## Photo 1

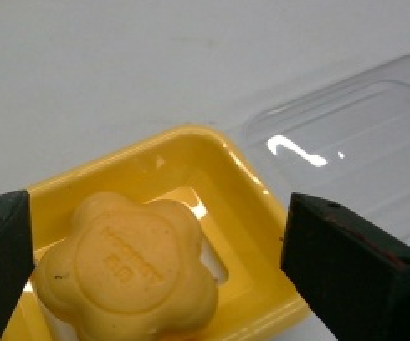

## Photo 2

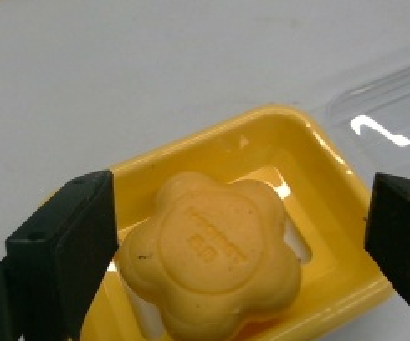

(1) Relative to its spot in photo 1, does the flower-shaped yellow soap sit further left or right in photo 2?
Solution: right
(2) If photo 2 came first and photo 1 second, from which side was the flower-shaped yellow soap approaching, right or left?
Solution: right
